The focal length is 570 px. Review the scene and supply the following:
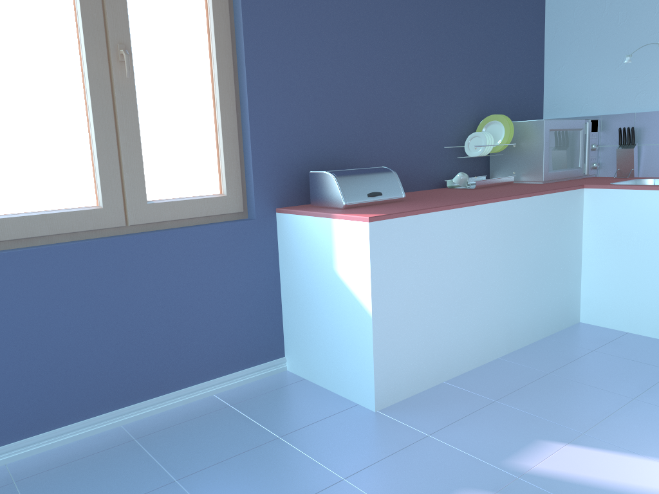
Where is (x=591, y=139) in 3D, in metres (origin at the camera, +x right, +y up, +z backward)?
(1.58, 0.65, -3.43)

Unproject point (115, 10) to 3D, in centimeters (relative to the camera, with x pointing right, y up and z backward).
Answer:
(-77, 85, -204)

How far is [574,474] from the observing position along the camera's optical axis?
1720 millimetres

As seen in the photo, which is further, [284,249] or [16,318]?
[284,249]

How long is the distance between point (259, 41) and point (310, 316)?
1172mm

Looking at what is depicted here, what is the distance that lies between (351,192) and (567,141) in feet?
5.28

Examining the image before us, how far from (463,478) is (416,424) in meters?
0.36

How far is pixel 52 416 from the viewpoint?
6.60 ft

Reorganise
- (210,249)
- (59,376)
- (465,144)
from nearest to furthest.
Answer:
(59,376), (210,249), (465,144)

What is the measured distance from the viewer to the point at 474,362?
255 cm

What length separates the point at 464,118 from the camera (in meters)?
3.26

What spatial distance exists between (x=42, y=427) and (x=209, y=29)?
163 cm

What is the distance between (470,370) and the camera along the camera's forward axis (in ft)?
8.30

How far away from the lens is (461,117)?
3240 millimetres

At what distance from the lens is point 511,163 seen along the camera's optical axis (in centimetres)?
329

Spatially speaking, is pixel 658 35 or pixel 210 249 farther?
pixel 658 35

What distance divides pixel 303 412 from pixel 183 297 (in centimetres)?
66

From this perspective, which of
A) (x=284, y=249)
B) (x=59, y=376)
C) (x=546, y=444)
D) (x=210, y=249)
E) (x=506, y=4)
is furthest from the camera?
(x=506, y=4)

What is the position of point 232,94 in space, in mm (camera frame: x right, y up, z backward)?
(-404, 634, -2367)

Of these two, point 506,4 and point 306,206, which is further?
point 506,4

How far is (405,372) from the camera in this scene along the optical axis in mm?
2266

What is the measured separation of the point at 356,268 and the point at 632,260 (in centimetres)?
159

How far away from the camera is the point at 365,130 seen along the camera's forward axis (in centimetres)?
279
